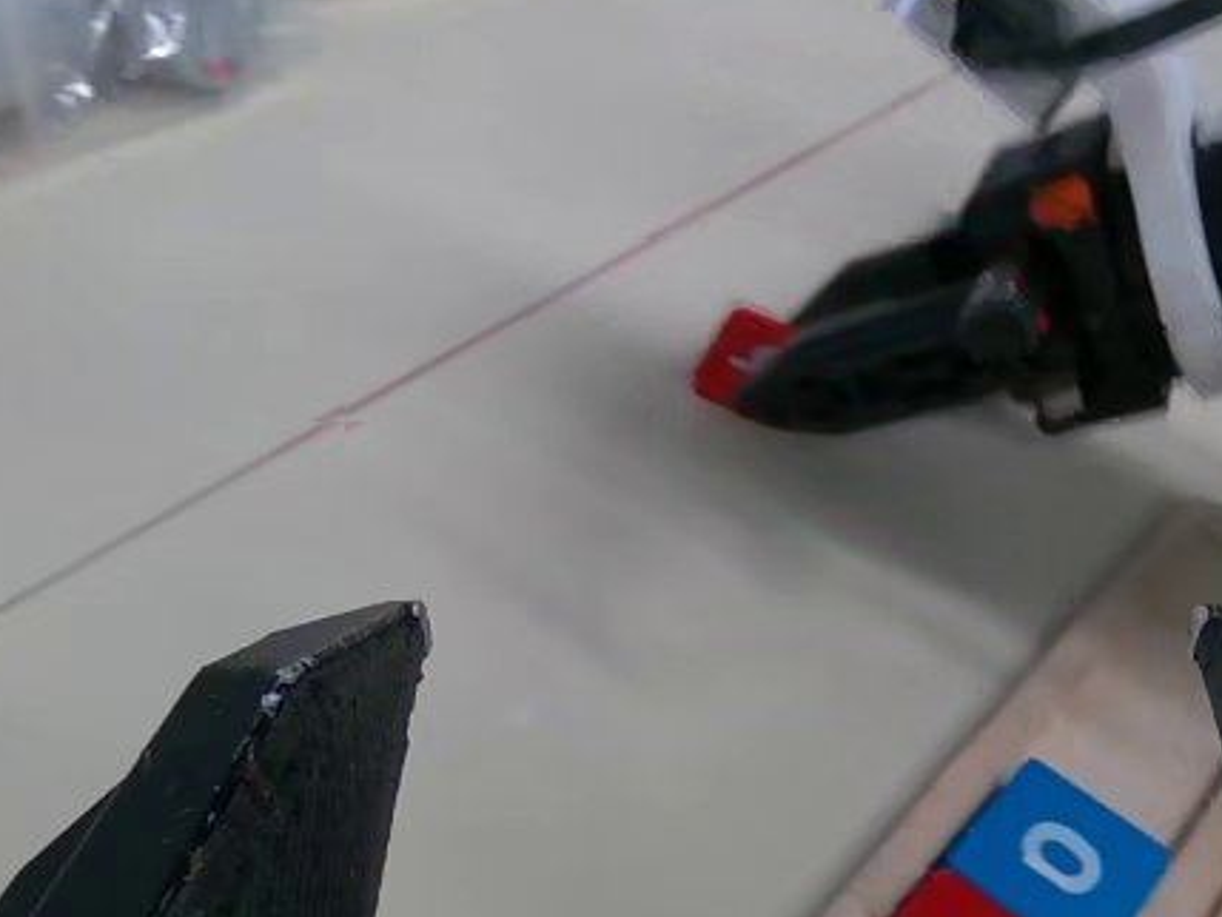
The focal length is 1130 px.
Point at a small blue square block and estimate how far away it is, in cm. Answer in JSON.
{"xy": [1046, 850], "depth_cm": 20.0}
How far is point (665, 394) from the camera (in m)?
0.28
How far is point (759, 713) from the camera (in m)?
0.23
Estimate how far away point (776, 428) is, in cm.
27.9
